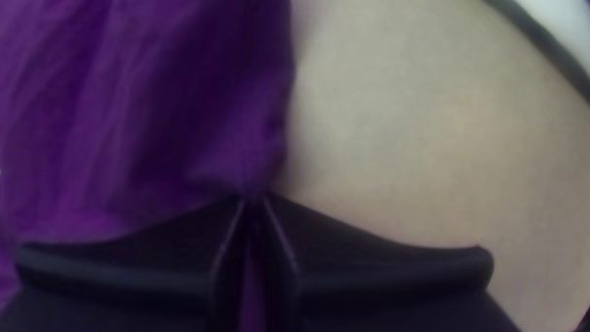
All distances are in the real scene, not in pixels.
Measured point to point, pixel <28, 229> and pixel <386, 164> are 17.7cm apart.
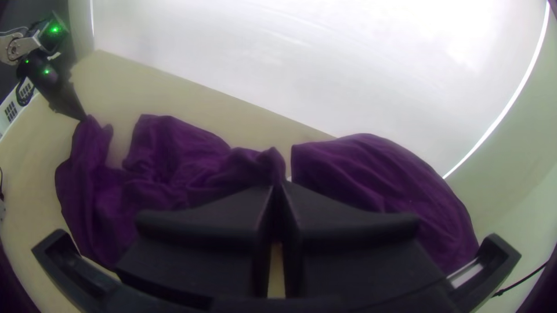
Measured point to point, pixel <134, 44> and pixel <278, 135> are 73.1cm apart.
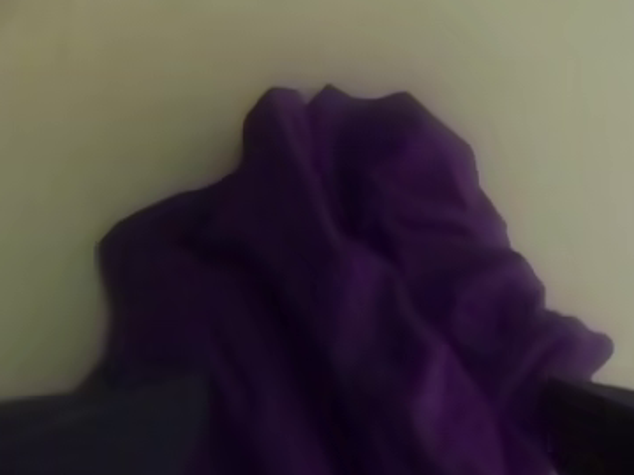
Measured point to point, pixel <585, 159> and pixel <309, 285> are 31.2cm apart.
